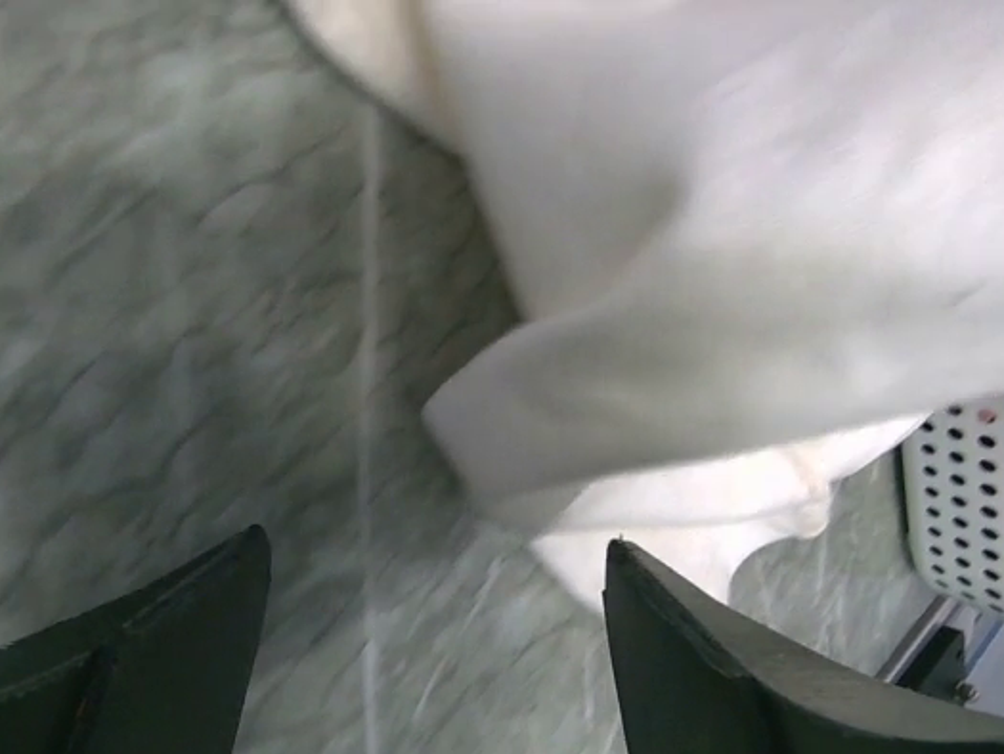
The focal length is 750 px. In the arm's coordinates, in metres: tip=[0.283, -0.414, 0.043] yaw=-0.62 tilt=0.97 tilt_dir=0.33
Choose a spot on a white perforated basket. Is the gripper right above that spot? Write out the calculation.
White perforated basket: at (991, 464)
Going straight down, the gripper lands at: (363, 528)
Gap right in the image: about 0.258 m
Gap up in the image: about -0.002 m
Image right, in the arm's axes = (cos(yaw), sin(yaw)) = (cos(-0.62), sin(-0.62)) = (0.814, -0.581)
Image up, in the arm's axes = (-sin(yaw), cos(yaw)) = (0.581, 0.814)
Move = gap right * image right + gap up * image up = 0.258 * (0.814, -0.581) + (-0.002) * (0.581, 0.814) = (0.209, -0.152) m
Target = tip + move = (0.283, -0.414) + (0.209, -0.152) = (0.492, -0.566) m
Distance to move = sqrt(0.209^2 + (-0.152)^2) = 0.258 m
Lined up (within 0.02 m)? 0.258 >= 0.02, so no
